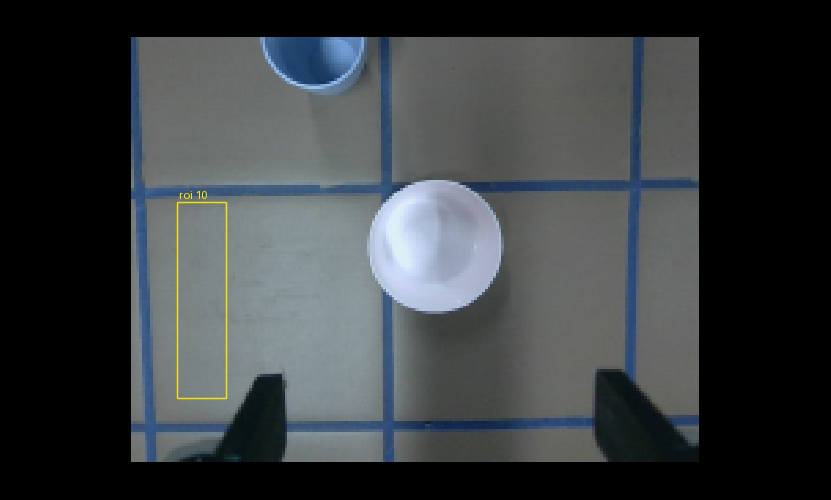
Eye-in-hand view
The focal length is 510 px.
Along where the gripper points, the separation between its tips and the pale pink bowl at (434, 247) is 336 millimetres.
